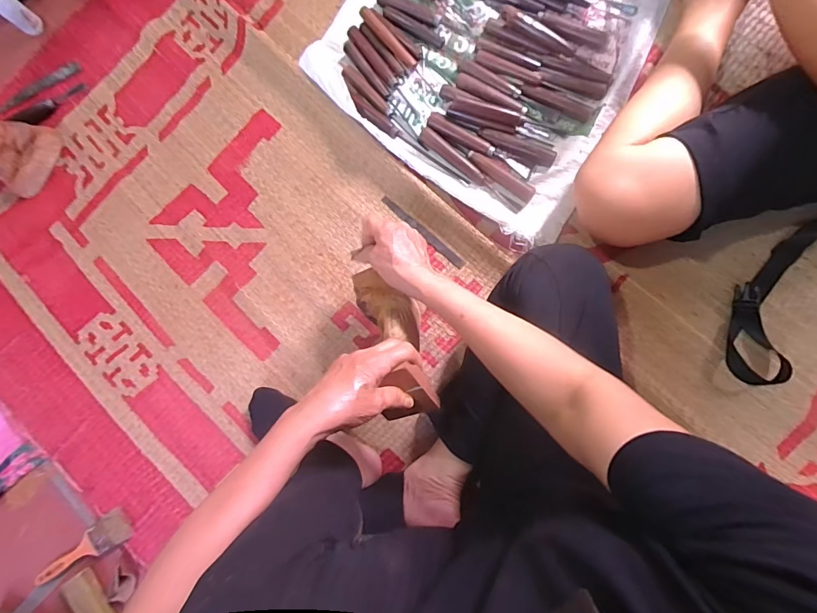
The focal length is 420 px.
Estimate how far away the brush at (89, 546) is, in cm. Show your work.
Opposite edges: (34, 580), (131, 525)
Physical size across the line of sight ≈ 16.6 cm
Size in pixels = √((131 - 34)² + (580 - 525)²) = 112 px
Distance = focal length · physical size / size in pixels = 420 · 16.6 / 112 = 62.3 cm
